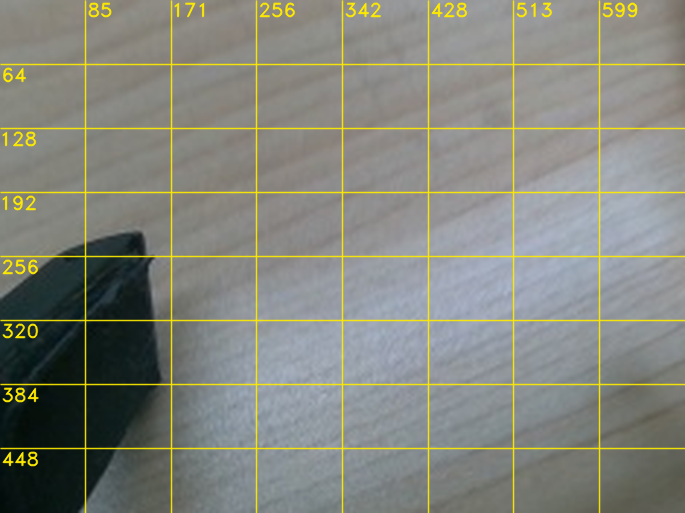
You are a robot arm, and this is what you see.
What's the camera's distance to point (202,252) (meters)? About 0.108 m.
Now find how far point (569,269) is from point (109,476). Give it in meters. About 0.081 m.
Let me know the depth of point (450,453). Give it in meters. About 0.097 m.
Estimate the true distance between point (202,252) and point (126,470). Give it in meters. About 0.036 m.
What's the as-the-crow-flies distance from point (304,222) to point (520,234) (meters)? About 0.039 m.
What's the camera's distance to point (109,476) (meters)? About 0.095 m.
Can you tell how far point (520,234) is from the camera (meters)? About 0.112 m.
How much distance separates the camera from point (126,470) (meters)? About 0.095 m.
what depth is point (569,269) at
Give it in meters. About 0.110 m.
